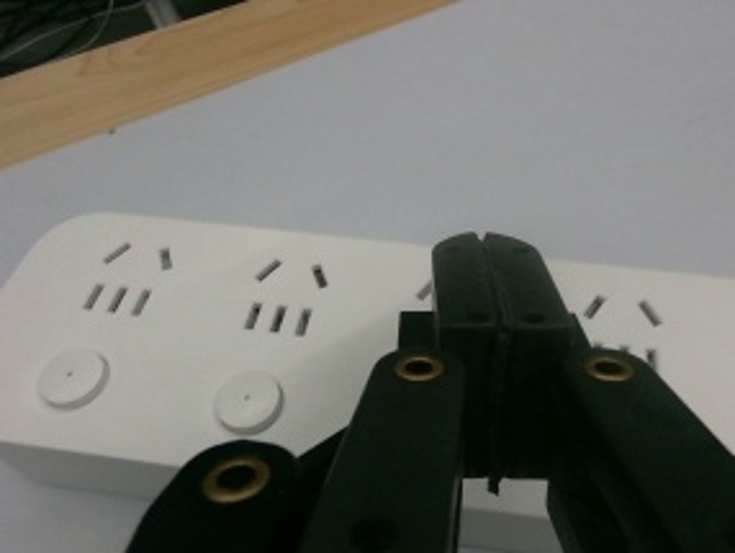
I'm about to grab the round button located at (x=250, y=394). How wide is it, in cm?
1.4 cm
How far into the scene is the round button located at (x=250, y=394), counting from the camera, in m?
0.124 m
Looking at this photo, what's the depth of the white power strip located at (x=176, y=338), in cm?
13.4 cm
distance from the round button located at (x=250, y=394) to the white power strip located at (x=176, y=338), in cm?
2.7 cm
